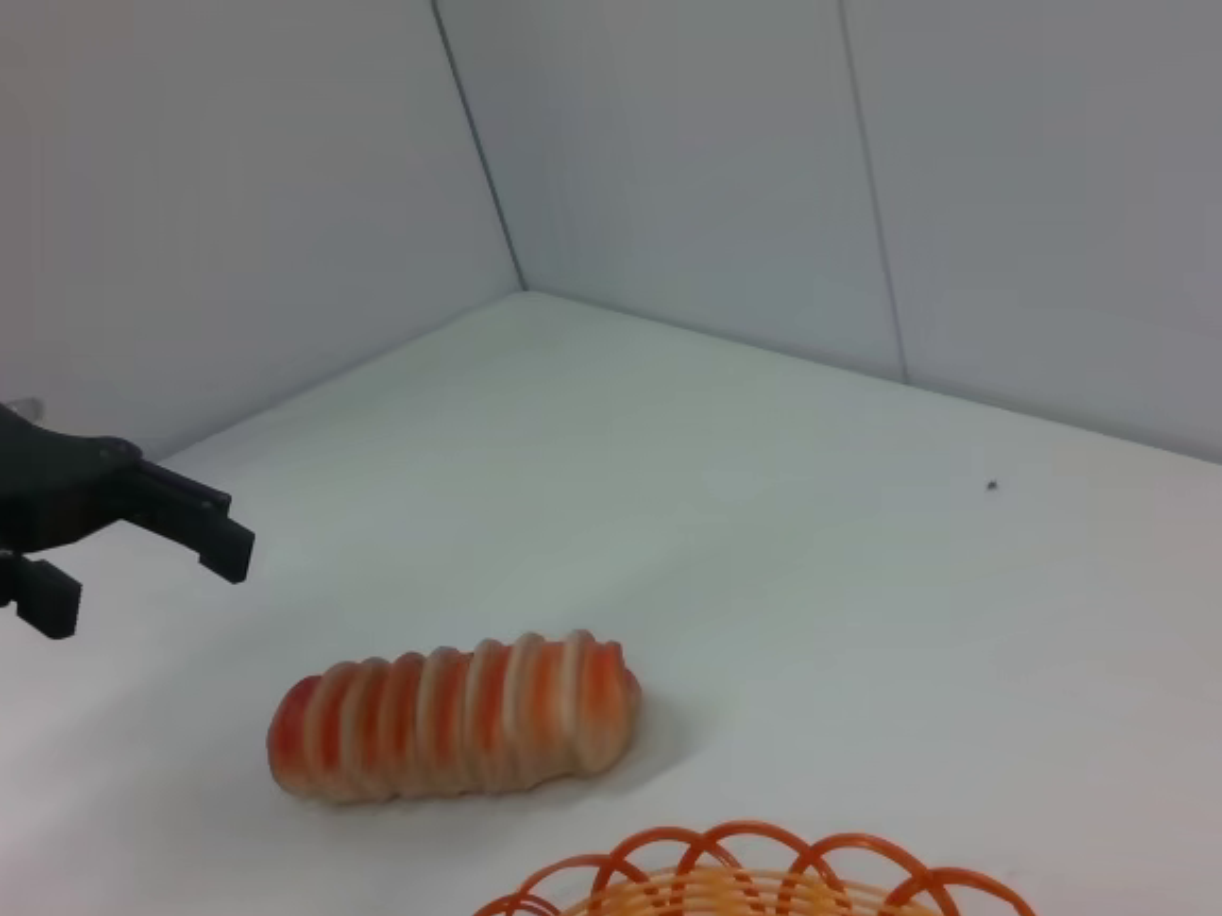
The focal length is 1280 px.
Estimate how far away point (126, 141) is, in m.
0.824
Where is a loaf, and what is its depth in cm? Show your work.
Pixel: (455, 717)
Edge pixels: (269, 751), (641, 695)
Apparent size = sqrt((641 - 269)^2 + (751 - 695)^2) = 376 px
Physical size ≈ 14.3 cm
Distance from the camera = focal length * physical size / apparent size = 1280 * 14.3 / 376 = 48.7 cm
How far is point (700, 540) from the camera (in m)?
0.587
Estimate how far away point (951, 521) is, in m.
0.538
